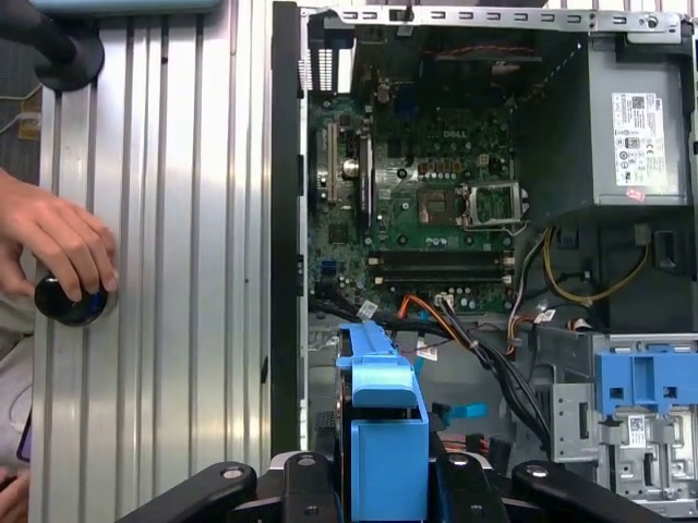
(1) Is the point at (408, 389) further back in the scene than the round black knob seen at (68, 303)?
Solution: Nope.
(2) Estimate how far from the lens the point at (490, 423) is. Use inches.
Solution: The camera is 19 inches from the point at (490, 423).
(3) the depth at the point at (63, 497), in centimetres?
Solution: Its depth is about 47 centimetres.
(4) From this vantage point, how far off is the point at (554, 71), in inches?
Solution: 16 inches or so.
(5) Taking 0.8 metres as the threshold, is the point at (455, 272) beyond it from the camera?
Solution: Nope.
